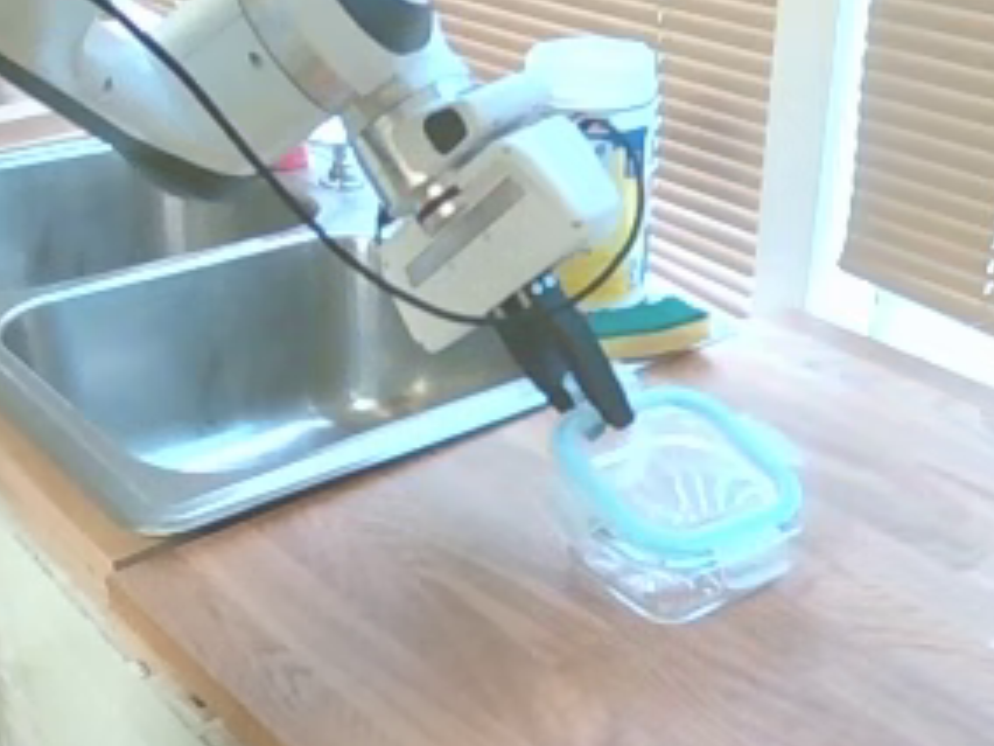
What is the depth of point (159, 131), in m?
0.72
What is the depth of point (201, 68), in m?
0.72
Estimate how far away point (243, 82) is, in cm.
72.3
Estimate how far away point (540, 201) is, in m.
0.78
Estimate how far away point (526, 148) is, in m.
0.76
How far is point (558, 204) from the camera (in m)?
0.77
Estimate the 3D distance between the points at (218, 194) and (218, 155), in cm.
2.8
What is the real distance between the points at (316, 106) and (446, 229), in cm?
13.3
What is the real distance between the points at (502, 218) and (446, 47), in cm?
10.6
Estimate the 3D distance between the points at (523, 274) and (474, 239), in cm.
4.0
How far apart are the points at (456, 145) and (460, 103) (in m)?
0.02
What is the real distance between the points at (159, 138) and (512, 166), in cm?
19.2
